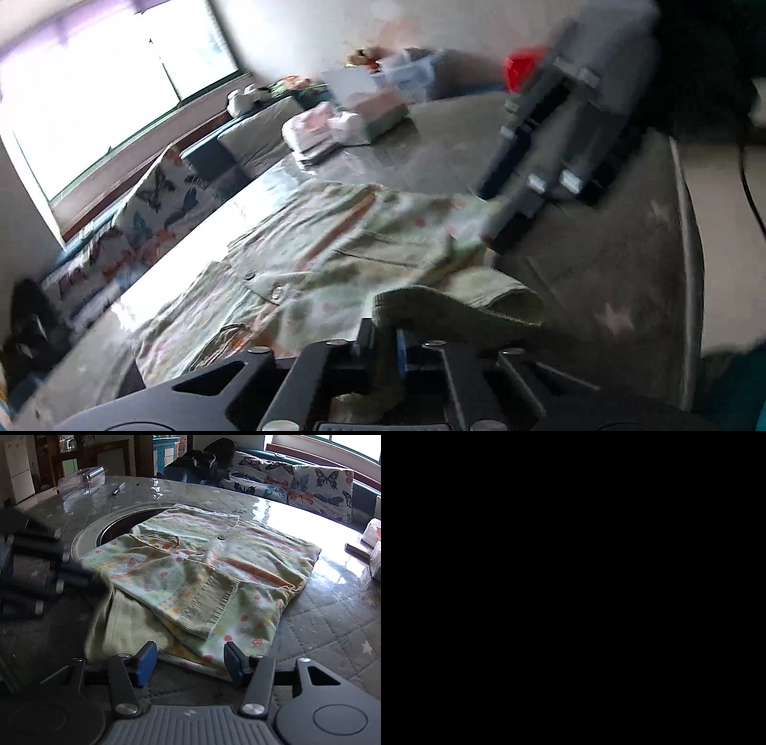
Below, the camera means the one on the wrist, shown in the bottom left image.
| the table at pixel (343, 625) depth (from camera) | 22.8 centimeters |
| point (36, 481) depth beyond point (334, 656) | 305.0 centimeters |
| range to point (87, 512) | 48.5 centimeters |
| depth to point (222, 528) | 40.9 centimeters |
